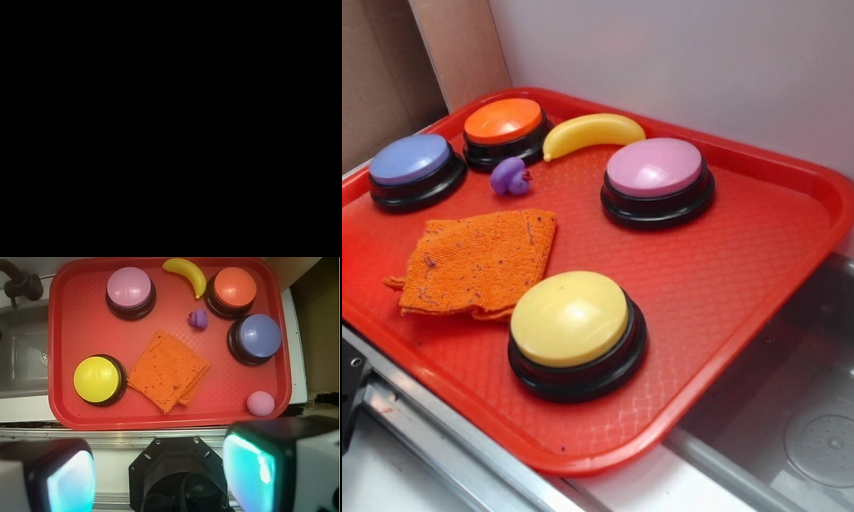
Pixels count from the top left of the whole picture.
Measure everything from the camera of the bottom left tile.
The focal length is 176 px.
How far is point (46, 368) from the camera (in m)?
0.319
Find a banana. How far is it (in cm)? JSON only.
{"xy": [186, 273], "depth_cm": 30.4}
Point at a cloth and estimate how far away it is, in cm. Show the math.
Pixel: (168, 371)
Opposite edges: (150, 400), (187, 346)
Size in the image = √((187 - 150)² + (400 - 346)²) = 65 px
Real size ≈ 10.9 cm
Depth = focal length × real size / size in the image = 176 × 10.9 / 65 = 29.5 cm
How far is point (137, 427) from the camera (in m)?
0.294
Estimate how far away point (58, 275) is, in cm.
30.6
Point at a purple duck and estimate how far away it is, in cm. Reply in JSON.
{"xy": [199, 319], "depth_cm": 29.4}
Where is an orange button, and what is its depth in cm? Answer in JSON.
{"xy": [234, 287], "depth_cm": 27.6}
